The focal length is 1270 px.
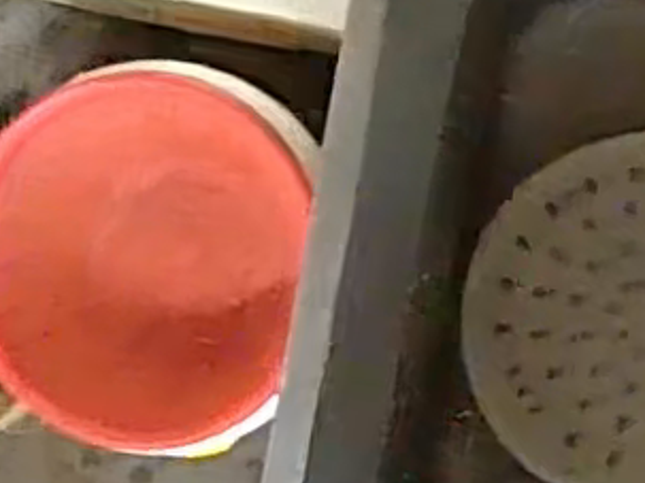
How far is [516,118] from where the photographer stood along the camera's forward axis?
2.463ft

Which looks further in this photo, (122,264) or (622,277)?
(122,264)

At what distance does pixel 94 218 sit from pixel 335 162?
26.24 inches

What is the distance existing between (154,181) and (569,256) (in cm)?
61.2

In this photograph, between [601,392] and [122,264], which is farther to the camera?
[122,264]

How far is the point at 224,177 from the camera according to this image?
52.79 inches

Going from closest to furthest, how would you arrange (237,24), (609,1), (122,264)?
1. (609,1)
2. (122,264)
3. (237,24)

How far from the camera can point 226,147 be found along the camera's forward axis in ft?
4.38

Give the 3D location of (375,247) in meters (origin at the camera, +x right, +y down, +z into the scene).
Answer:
(0.026, 0.003, 0.624)

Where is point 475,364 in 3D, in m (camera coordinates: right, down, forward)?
(0.091, 0.073, 0.748)

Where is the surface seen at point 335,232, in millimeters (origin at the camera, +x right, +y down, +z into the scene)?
(6, -4, 610)

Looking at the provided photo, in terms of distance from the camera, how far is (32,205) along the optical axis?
1181 mm

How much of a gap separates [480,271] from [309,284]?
6.76 inches

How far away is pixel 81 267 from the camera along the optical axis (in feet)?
4.05

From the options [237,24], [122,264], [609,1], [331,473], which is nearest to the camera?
[331,473]

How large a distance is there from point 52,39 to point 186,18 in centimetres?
16.8

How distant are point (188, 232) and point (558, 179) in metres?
0.63

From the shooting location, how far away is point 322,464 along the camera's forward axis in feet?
2.02

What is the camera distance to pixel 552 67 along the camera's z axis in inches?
29.46

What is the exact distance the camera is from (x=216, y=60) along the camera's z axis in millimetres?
1557

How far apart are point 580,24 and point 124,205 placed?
0.63m

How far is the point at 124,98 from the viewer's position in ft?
4.06
